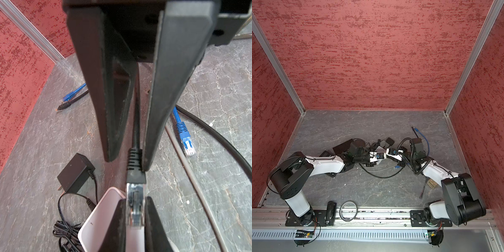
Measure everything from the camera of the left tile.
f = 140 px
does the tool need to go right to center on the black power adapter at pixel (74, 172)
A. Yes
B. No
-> B
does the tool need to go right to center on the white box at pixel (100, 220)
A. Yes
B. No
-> B
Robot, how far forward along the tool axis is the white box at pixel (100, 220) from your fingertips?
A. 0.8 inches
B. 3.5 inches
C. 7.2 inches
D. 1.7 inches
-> D
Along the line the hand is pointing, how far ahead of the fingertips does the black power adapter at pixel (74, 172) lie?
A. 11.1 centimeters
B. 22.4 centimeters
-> A
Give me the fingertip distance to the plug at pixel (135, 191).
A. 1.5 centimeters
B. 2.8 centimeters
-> A
